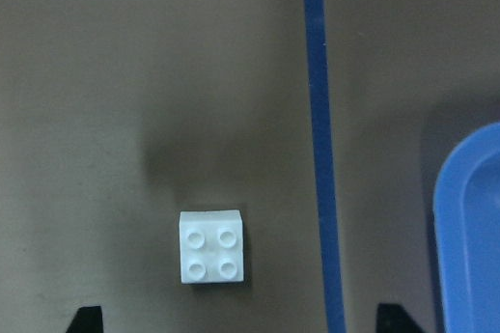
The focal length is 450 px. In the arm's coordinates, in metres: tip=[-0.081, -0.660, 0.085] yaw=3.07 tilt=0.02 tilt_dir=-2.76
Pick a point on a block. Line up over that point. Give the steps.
Block: at (212, 246)
Going straight down, the gripper lands at: (229, 249)
Offset right in the image: about -0.008 m
Offset up in the image: about 0.001 m
Image right, in the arm's axes = (cos(yaw), sin(yaw)) = (cos(3.07), sin(3.07)) = (-0.997, 0.072)
Image up, in the arm's axes = (-sin(yaw), cos(yaw)) = (-0.072, -0.997)
Move = offset right * image right + offset up * image up = -0.008 * (-0.997, 0.072) + 0.001 * (-0.072, -0.997) = (0.008, -0.002) m
Target = tip + move = (-0.081, -0.660) + (0.008, -0.002) = (-0.073, -0.662) m
Distance to move = sqrt(0.008^2 + (-0.002)^2) = 0.008 m
Lined up already (within 0.02 m)? 0.008 < 0.02, so yes
